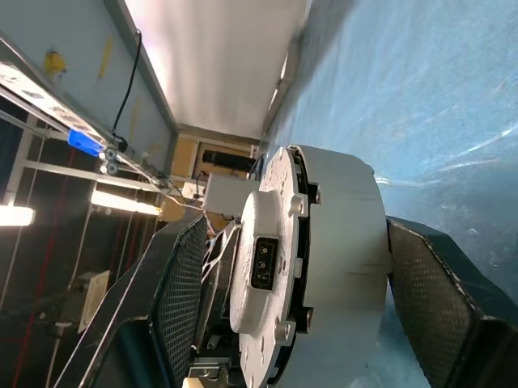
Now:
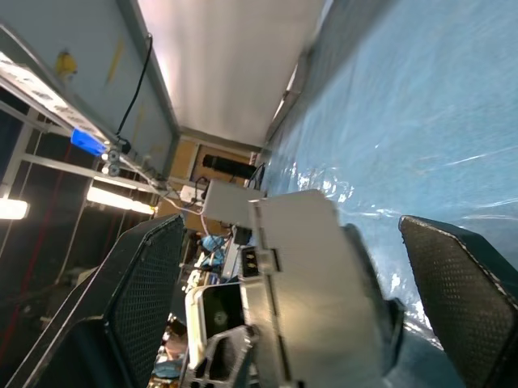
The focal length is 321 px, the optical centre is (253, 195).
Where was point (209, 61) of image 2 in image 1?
[200, 54]
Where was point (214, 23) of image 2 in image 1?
[203, 16]
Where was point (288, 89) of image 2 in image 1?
[281, 77]
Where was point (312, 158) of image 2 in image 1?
[304, 140]
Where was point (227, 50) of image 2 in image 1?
[217, 42]
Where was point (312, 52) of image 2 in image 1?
[302, 38]
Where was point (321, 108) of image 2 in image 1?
[311, 91]
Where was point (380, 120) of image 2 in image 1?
[364, 92]
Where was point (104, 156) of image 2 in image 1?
[101, 155]
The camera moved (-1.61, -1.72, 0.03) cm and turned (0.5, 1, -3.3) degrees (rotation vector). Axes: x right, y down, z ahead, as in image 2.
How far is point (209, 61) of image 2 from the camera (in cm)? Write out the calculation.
Same point in image 1: (200, 54)
Lens distortion: small
Corrected for the turn = (200, 54) rotated by (-0.5, -1, 3.3) degrees = (203, 54)
Parallax in y = 54 - 61 = -7 px, too small to triangulate
Depth ≈ 84.0 cm
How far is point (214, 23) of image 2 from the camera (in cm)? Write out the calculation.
Same point in image 1: (203, 16)
Lens distortion: small
Corrected for the turn = (203, 16) rotated by (-0.5, -1, 3.3) degrees = (208, 16)
Parallax in y = 16 - 23 = -7 px, too small to triangulate
Depth ≈ 73.6 cm
